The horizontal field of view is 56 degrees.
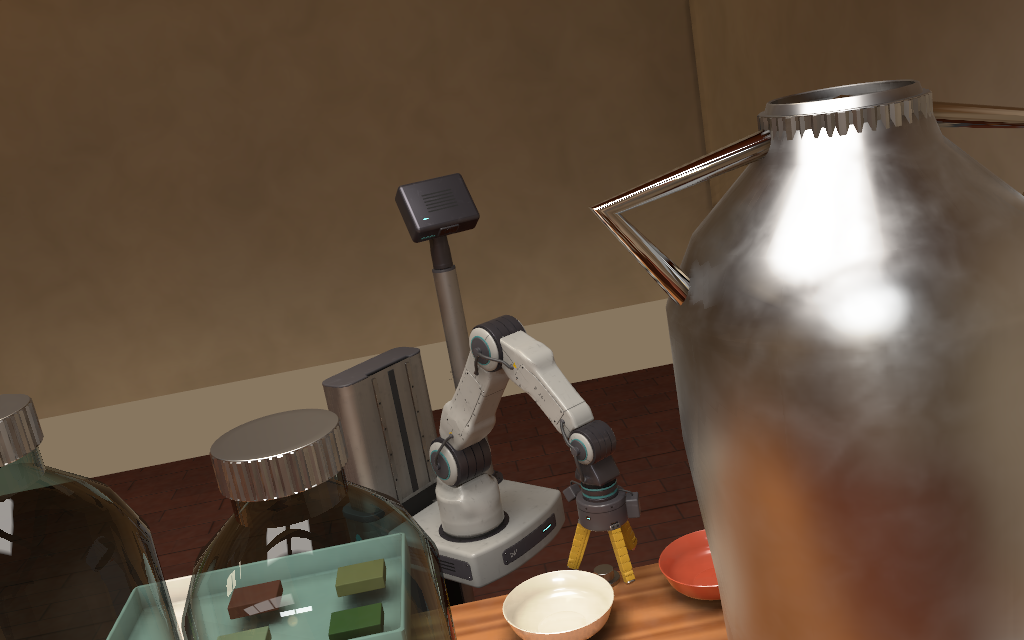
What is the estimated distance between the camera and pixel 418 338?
7.022 meters

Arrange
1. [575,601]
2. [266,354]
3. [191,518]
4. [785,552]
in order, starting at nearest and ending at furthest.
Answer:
[785,552] → [575,601] → [191,518] → [266,354]

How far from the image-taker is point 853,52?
435.5 centimetres

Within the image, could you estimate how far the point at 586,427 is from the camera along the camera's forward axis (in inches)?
64.22

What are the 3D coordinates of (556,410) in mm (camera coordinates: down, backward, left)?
(157, -1657, -77)

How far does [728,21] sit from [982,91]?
2719 millimetres

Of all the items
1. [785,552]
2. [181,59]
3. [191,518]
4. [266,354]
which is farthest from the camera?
[266,354]

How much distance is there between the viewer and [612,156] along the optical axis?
22.452 feet

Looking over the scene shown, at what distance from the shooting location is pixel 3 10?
6.194m

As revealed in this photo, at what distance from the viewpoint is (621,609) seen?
1.648 meters

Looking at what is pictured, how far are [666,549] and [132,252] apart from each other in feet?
19.063

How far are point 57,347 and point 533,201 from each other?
3.538 meters

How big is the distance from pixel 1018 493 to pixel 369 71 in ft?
19.880

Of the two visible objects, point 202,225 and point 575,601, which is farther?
point 202,225

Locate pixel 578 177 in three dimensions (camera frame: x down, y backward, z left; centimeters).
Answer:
(-102.4, -685.5, -47.8)

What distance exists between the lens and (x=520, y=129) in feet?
22.074

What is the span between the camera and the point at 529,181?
6.825 metres

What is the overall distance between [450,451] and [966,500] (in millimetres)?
1153

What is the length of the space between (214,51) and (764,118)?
6016mm

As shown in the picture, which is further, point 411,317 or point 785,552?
point 411,317

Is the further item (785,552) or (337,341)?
(337,341)

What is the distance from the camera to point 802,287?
0.944 m

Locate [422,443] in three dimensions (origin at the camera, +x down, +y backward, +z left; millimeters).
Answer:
(278, -2149, 202)
